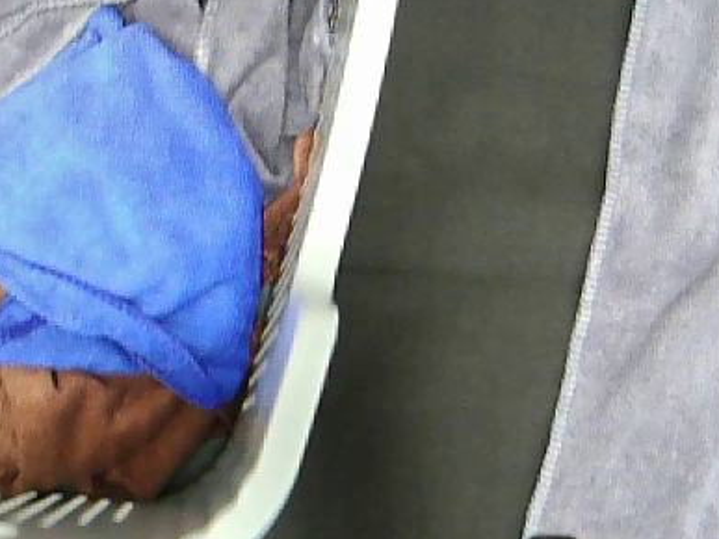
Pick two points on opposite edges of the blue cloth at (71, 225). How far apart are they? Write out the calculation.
Real size: about 14.0 cm
Endpoints: (46, 364), (112, 10)
Size in pixels = sqrt((112 - 46)^2 + (364 - 10)^2) = 360 px
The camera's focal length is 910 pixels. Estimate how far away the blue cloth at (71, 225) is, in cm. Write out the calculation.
Distance from the camera = focal length * real size / size in pixels = 910 * 14.0 / 360 = 35.4 cm
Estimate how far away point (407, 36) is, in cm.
42.0
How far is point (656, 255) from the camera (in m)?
0.409
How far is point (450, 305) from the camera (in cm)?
41.0
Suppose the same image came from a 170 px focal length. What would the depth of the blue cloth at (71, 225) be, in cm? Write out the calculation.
Distance from the camera = focal length * real size / size in pixels = 170 * 14.0 / 360 = 6.6 cm
